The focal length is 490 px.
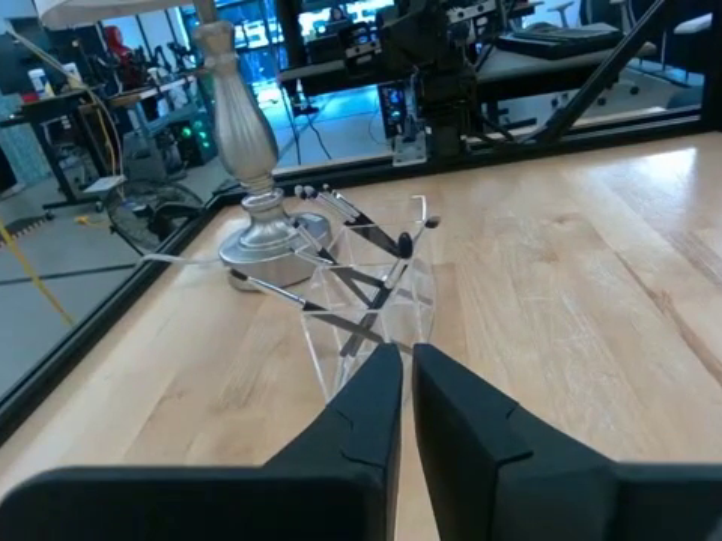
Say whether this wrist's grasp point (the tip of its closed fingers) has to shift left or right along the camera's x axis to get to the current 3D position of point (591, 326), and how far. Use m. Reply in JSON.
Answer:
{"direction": "right", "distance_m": 0.159}

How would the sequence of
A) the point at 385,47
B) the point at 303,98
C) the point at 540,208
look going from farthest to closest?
1. the point at 303,98
2. the point at 540,208
3. the point at 385,47

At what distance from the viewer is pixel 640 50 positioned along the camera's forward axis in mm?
639

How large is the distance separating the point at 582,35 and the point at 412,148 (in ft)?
1.807

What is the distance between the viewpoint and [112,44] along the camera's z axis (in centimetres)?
441.8

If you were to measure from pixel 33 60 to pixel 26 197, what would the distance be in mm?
1354

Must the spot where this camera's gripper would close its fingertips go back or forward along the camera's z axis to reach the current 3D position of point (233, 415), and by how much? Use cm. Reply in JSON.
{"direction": "forward", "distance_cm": 23.2}

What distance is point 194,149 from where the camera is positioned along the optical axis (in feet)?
17.034

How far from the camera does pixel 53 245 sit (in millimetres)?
3832

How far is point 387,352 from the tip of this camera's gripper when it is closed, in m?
0.011

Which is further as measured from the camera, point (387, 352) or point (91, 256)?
point (91, 256)

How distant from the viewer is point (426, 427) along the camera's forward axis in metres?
0.089

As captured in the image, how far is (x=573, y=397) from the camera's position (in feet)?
0.978

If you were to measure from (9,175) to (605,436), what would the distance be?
6.012m

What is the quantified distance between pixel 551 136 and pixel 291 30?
71.4cm

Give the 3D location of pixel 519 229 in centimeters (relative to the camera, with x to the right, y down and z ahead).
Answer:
(16.8, -4.4, 51.8)

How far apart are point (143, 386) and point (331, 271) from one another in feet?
0.614

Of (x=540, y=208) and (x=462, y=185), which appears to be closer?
(x=540, y=208)

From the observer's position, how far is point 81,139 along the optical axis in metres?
4.498

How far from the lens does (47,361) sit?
16.85 inches

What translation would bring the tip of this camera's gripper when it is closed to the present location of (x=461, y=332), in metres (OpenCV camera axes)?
(0.069, 0.028, 0.269)

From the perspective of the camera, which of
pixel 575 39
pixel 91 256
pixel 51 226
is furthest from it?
pixel 51 226

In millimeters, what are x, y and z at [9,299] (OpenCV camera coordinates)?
(-2216, 185, 3007)

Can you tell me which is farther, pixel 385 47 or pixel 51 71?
pixel 51 71

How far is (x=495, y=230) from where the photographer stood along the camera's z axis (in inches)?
20.69

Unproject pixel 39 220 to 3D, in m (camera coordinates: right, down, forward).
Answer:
(-3.066, -0.480, 4.570)

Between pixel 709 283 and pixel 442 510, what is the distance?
0.387 m
